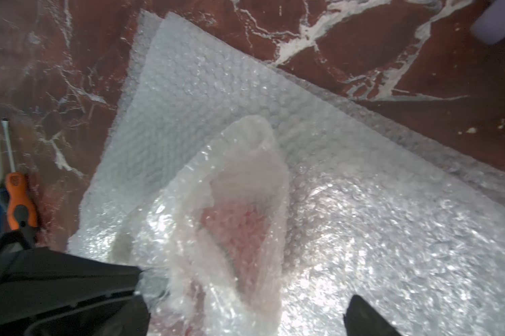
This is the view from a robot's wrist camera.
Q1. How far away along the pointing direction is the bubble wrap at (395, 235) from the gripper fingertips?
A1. about 0.07 m

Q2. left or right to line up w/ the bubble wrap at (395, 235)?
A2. right

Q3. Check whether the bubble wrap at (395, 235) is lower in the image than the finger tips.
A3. no

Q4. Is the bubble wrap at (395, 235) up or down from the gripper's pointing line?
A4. down

